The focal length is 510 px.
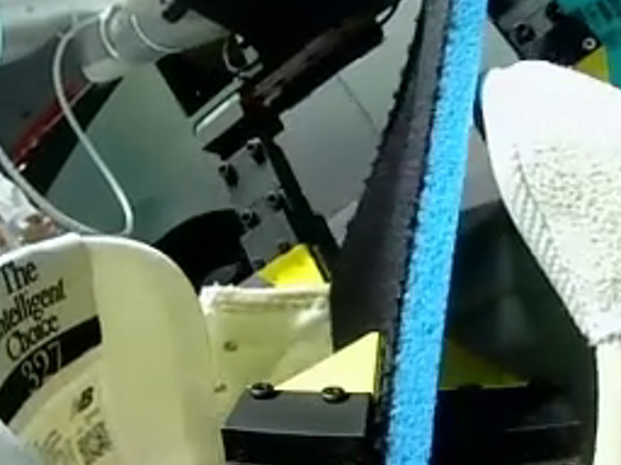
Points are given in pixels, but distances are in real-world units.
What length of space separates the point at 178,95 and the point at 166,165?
0.383 metres

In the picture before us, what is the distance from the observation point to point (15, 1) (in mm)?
493

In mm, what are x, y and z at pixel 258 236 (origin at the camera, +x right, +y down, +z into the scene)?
(-17, 1, 172)

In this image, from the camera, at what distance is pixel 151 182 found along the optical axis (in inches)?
105.77

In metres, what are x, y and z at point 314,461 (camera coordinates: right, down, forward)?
(-0.001, 0.036, 0.075)

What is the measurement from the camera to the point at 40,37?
0.546 metres

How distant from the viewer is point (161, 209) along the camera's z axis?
2704 mm

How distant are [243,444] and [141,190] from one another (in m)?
2.779

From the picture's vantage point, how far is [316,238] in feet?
0.554

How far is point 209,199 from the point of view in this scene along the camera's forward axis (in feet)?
8.818

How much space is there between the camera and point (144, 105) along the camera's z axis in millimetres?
2629

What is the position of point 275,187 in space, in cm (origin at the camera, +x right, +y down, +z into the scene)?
(-1.2, -1.5, 17.3)

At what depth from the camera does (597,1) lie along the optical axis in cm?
32.0

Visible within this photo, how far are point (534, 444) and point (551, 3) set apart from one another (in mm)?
118

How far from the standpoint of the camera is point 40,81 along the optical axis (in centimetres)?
396.7
